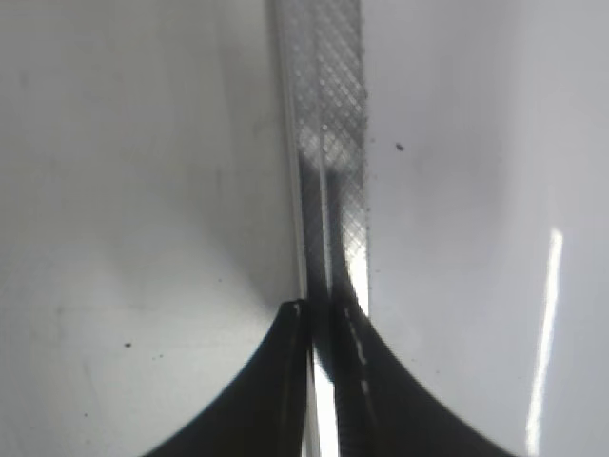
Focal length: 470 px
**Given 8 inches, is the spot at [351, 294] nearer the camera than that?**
Yes.

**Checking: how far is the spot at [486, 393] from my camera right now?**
13.3 centimeters.

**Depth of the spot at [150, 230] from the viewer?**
10.6 centimeters.

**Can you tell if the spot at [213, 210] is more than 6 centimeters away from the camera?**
Yes.

